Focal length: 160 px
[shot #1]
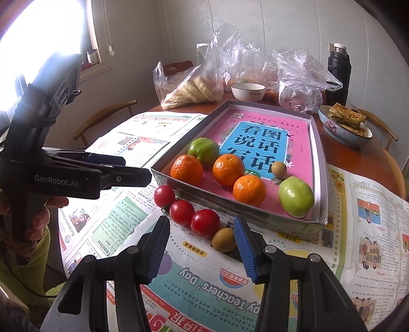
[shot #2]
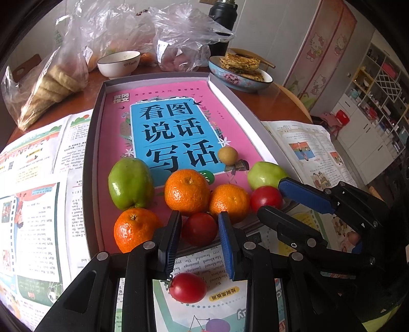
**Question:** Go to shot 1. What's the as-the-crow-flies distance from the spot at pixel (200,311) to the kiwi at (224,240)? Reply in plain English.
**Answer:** My estimate is 3.1 inches.

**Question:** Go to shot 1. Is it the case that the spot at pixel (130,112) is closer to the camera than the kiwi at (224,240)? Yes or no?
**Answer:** no

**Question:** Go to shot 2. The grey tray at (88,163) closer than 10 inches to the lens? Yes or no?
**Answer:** yes

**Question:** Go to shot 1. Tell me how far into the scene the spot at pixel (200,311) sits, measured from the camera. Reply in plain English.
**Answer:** Roughly 4.3 inches.

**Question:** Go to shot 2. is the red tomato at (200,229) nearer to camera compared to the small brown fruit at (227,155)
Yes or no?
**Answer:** yes

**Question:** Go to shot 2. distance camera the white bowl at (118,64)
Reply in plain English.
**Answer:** Around 9.9 inches.

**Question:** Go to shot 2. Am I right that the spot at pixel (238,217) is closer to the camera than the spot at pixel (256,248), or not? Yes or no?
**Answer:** no

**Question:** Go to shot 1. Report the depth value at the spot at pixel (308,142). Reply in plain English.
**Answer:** The depth is 10.3 inches.

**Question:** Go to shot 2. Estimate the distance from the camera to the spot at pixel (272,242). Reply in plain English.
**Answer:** Maybe 6.2 inches.

